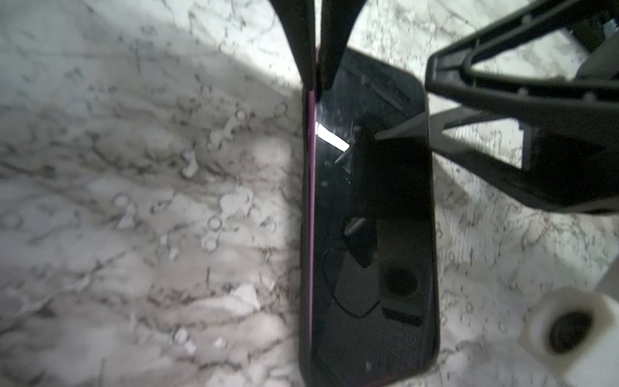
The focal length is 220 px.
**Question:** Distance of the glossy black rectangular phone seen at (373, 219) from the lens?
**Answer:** Maybe 10.3 centimetres.

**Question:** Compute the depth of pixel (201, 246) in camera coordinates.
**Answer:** It's roughly 8.7 centimetres from the lens.

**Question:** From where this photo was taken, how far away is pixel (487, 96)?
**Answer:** 7.9 centimetres or so.

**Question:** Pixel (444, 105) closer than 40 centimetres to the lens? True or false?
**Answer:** true

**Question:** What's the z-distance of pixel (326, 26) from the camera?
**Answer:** Pixel (326, 26) sits about 6.3 centimetres away.

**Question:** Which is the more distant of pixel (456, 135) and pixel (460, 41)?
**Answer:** Pixel (456, 135) is more distant.

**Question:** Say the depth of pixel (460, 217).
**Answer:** Close to 14.1 centimetres.

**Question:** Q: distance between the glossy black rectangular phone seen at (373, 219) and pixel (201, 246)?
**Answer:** It's about 7.6 centimetres.

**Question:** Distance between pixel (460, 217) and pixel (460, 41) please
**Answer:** I'd say 9.5 centimetres.

